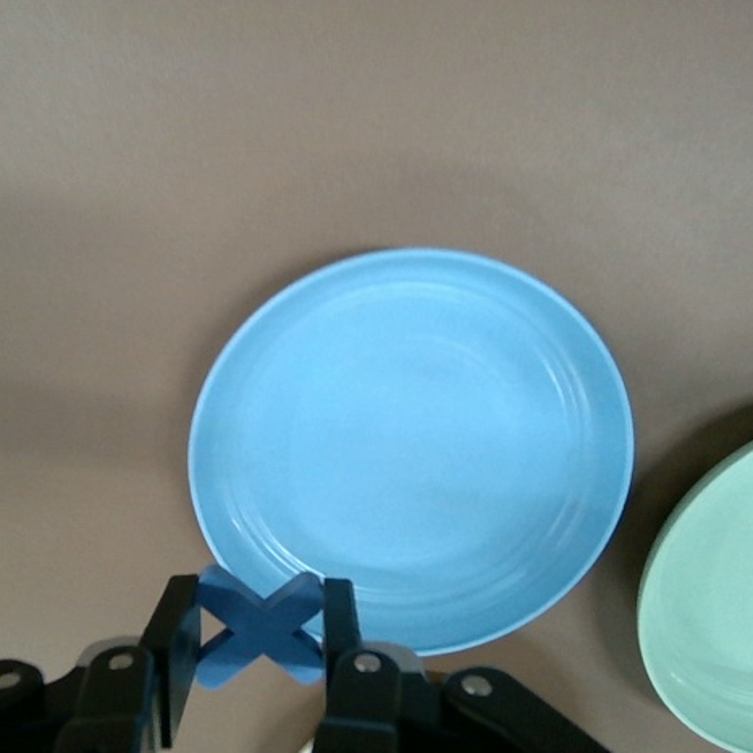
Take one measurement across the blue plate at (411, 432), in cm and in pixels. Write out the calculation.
Physical size: about 19.3 cm
Opposite edges: (218, 360), (614, 526)
Size in the image = sqrt((614 - 218)^2 + (526 - 360)^2) = 429 px
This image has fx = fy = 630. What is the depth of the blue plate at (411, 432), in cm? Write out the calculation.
Distance from the camera = focal length * physical size / size in the image = 630 * 19.3 / 429 = 28.3 cm
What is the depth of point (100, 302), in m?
0.29
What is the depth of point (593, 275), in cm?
27.7
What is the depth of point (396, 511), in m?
0.31
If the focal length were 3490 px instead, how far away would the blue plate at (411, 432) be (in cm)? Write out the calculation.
Distance from the camera = focal length * physical size / size in the image = 3490 * 19.3 / 429 = 157.0 cm
